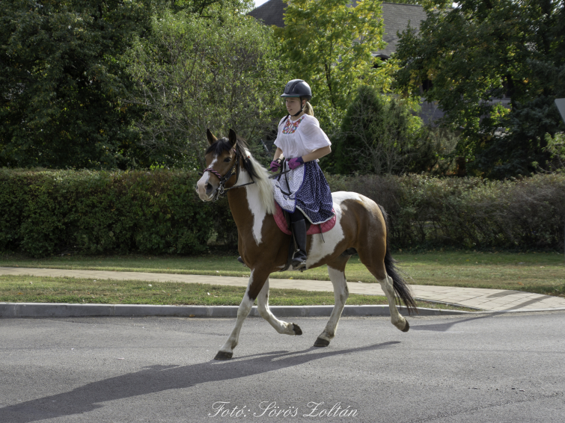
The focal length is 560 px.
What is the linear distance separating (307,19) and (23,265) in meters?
20.3

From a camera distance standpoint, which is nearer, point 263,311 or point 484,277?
point 263,311

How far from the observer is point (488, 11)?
25086 millimetres

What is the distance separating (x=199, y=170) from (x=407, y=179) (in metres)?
6.58

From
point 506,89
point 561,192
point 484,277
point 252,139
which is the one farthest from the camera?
point 506,89

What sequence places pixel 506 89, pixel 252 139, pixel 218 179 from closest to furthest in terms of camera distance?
1. pixel 218 179
2. pixel 252 139
3. pixel 506 89

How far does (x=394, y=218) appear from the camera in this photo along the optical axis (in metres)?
17.7

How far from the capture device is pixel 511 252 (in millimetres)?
16834

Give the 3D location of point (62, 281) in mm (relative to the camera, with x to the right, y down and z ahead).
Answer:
(-4192, 1333, 10760)

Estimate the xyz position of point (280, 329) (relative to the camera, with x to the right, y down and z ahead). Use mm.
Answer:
(-25, 1339, 6360)

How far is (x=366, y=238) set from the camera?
6775 millimetres

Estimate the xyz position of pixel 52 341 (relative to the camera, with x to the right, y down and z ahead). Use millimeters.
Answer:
(-2650, 1498, 6516)

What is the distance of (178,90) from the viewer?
18.3 meters

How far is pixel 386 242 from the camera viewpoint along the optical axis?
23.4 feet

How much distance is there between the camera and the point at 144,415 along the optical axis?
4.02 metres

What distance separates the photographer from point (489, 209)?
16.9m

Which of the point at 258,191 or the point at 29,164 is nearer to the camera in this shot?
the point at 258,191

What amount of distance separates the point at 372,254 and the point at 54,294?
529cm

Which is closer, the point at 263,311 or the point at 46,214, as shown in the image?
the point at 263,311

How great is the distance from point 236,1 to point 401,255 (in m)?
16.0

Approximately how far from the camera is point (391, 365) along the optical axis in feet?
17.7

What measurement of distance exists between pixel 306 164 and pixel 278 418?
10.1 ft

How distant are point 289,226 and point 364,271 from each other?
7.70 metres
